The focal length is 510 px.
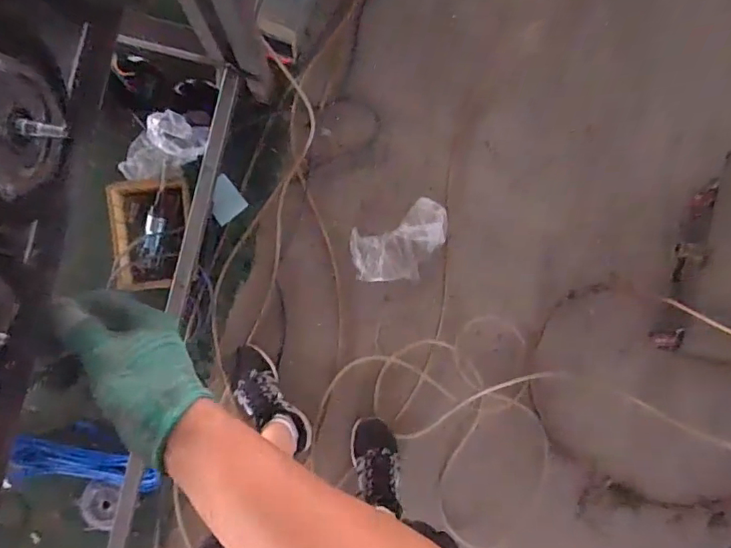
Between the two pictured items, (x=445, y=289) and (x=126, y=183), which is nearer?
(x=126, y=183)

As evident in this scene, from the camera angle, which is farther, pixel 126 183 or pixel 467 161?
pixel 467 161

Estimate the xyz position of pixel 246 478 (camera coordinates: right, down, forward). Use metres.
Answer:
(-0.077, 0.131, 0.325)

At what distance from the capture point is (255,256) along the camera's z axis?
124.8 cm

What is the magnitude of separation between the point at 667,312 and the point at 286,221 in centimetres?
97.2

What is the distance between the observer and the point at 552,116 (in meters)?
1.308

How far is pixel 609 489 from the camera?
126.7 centimetres

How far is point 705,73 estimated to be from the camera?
4.435ft

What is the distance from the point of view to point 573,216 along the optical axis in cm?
131.8

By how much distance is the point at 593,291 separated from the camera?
1284mm

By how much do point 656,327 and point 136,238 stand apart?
51.04 inches

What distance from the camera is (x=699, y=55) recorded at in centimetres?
140.9

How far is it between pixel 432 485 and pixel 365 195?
72.3 cm

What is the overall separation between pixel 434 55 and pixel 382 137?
24.4 centimetres

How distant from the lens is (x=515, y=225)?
4.350ft

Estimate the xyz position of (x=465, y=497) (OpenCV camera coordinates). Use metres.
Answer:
(0.260, 0.581, 1.324)

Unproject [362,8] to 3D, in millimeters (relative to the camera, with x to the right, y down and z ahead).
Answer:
(-8, -666, 1272)

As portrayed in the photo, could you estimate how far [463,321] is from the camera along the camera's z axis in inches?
50.52

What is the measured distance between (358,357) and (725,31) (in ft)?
4.318

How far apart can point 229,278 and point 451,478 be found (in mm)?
765
